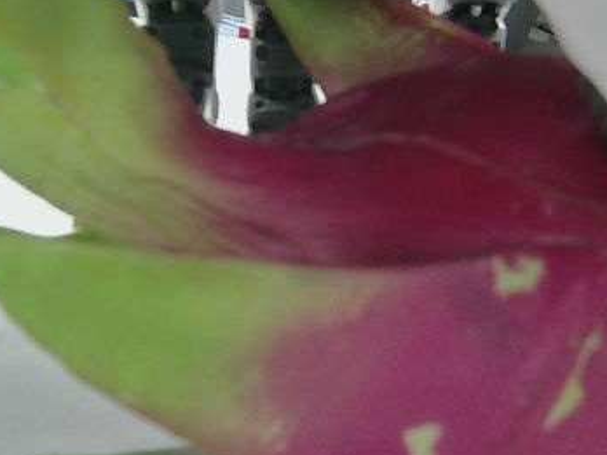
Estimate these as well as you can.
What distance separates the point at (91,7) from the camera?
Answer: 3.6in
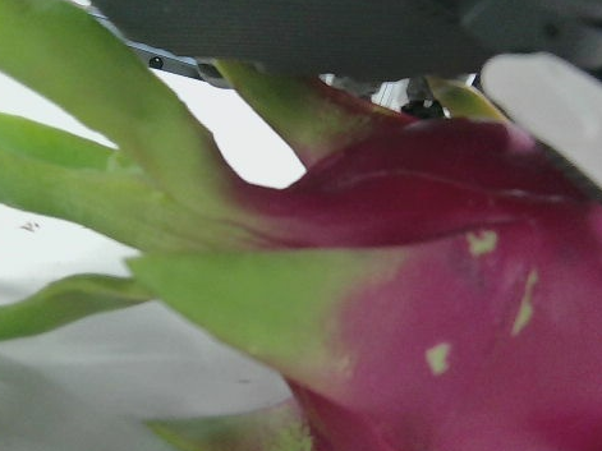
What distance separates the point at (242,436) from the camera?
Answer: 6.0in
